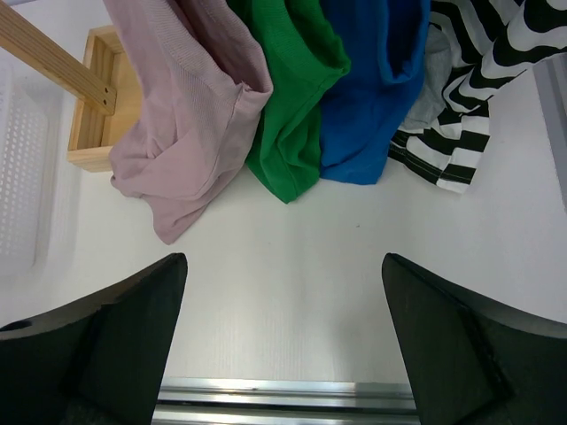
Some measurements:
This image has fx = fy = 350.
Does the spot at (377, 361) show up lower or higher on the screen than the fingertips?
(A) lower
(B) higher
(A) lower
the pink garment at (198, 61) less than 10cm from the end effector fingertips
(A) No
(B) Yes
(A) No
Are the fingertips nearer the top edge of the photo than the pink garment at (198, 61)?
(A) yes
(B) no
(B) no
